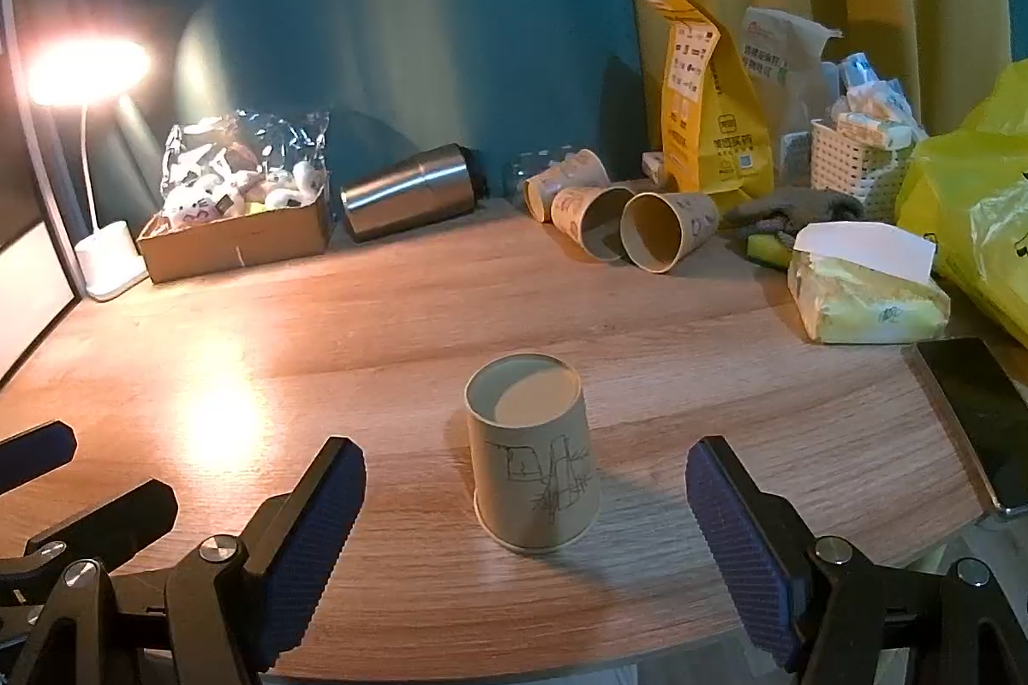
Can the hand, opened 0.02 metres, get around the brown paper cup located at 525,403? Reply YES or NO. Answer: NO.
How far does the camera sit from the white woven basket located at 863,171? Answer: Approx. 0.429 metres.
Could you figure out which of the brown paper cup located at 525,403 and the yellow bag located at 715,140 is farther away? Answer: The yellow bag.
